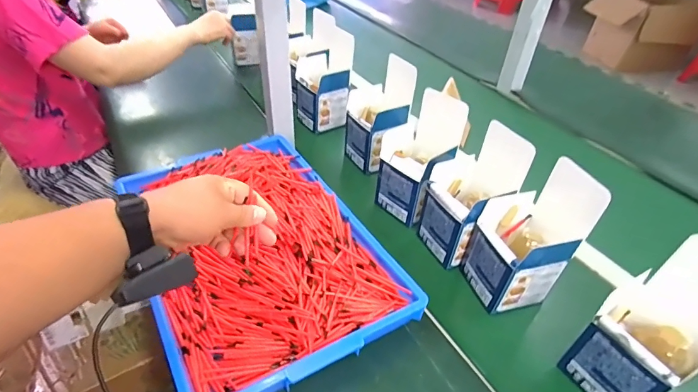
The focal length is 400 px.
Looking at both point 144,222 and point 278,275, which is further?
point 278,275

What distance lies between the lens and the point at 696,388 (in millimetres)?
494

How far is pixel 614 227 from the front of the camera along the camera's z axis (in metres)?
0.835

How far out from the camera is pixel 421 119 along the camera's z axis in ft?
2.118

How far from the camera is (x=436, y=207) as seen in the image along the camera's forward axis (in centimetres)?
57.0

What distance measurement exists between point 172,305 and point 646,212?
84.3 centimetres

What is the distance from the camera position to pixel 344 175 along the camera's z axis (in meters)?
0.773

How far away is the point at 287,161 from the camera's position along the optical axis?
2.219 ft

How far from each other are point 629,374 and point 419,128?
16.22 inches

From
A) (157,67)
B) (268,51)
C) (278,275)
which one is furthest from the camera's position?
(157,67)

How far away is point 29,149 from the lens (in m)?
0.972

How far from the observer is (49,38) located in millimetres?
805

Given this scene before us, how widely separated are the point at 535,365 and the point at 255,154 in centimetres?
51.0

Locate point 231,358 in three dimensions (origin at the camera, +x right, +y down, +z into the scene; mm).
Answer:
(-132, 181, 435)

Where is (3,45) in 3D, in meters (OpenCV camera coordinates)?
(-0.727, -0.316, 0.834)

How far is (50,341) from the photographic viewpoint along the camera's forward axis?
761 millimetres

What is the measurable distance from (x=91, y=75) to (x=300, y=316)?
734mm

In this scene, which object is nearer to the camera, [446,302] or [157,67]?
[446,302]

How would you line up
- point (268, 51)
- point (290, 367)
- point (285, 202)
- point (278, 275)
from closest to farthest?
point (290, 367) < point (278, 275) < point (285, 202) < point (268, 51)

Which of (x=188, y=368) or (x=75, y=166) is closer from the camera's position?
(x=188, y=368)

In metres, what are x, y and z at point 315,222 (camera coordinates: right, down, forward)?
(-0.049, 0.037, 0.566)

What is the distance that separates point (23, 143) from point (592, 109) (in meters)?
1.319

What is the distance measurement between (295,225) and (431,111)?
27.3cm
